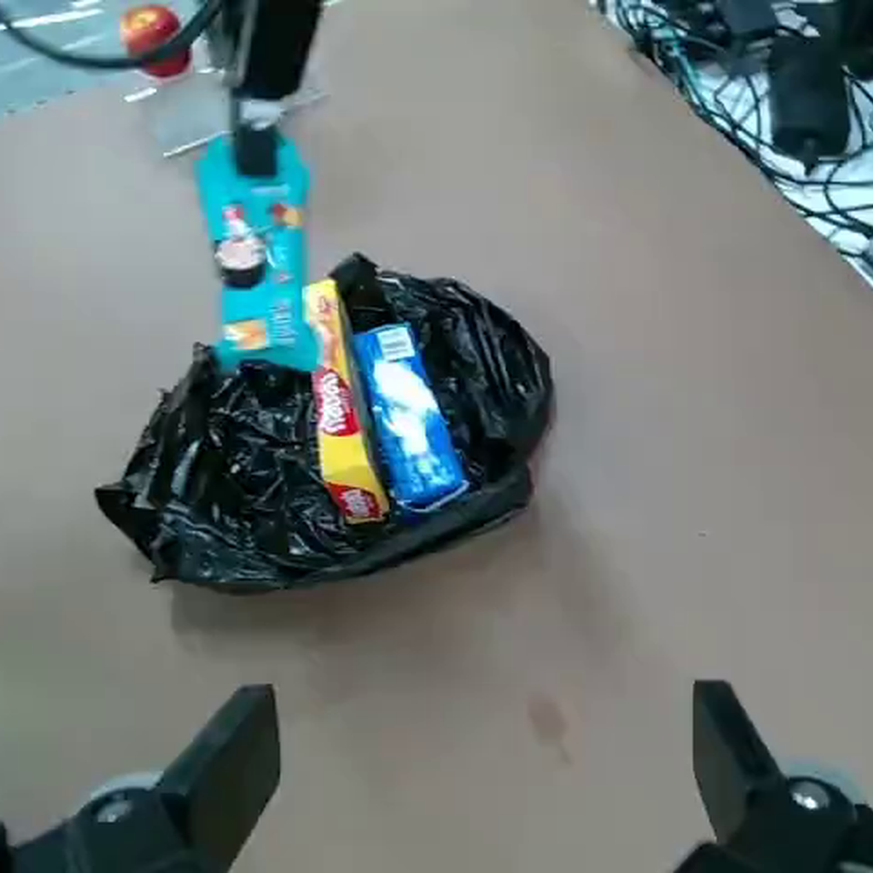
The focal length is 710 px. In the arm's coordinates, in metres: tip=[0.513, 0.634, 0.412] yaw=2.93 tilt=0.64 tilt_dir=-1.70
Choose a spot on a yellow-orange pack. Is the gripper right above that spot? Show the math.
Yellow-orange pack: at (342, 437)
Going straight down, the gripper lands at: (556, 796)
Offset right in the image ≈ -0.161 m
Offset up in the image ≈ 0.253 m
Image right, in the arm's axes = (cos(yaw), sin(yaw)) = (cos(2.93), sin(2.93)) = (-0.978, 0.210)
Image up, in the arm's axes = (-sin(yaw), cos(yaw)) = (-0.210, -0.978)
Move = offset right × image right + offset up × image up = -0.161 × (-0.978, 0.210) + 0.253 × (-0.210, -0.978) = (0.104, -0.281) m
Goal = tip + move = (0.513, 0.634) + (0.104, -0.281) = (0.617, 0.353) m
Distance to move = √(0.104² + (-0.281)²) = 0.300 m
Lined up (within 0.02 m)? 0.300 ≥ 0.02, so no
